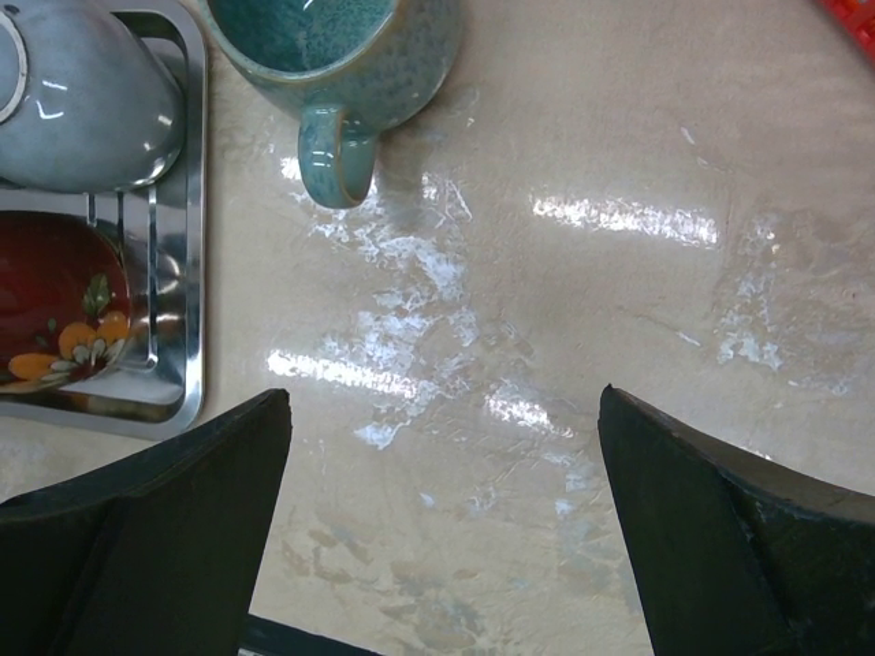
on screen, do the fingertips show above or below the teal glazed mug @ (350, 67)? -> In the picture, the fingertips are below the teal glazed mug @ (350, 67).
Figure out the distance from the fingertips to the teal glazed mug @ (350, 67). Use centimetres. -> About 13.8 centimetres from the teal glazed mug @ (350, 67).
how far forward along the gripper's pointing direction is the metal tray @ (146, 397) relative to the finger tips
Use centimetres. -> 10.6 centimetres from the fingertips.
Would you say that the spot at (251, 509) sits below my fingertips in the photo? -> Yes.
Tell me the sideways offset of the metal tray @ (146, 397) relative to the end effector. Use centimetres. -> About 19.1 centimetres left.
